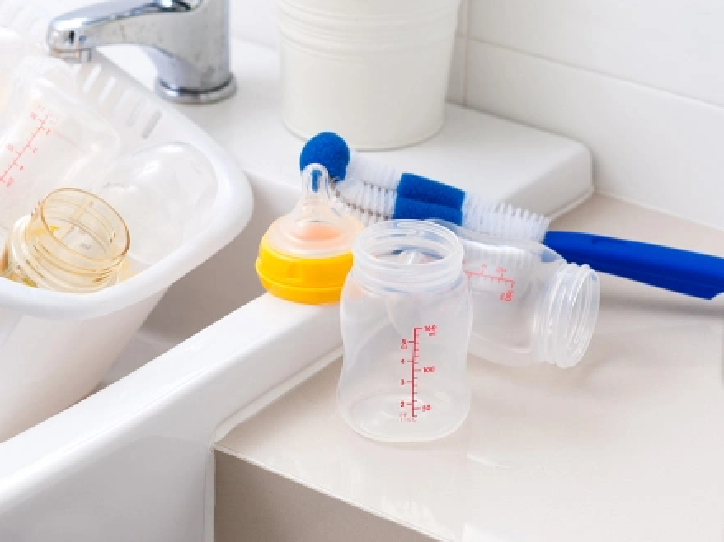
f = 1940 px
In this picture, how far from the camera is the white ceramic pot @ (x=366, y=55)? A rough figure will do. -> Roughly 118cm
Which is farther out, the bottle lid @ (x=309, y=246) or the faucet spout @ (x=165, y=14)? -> The faucet spout
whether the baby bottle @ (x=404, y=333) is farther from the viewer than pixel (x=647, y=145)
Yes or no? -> No
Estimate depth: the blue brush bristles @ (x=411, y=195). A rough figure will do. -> Roughly 108cm
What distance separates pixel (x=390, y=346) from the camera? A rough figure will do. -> Roughly 101cm
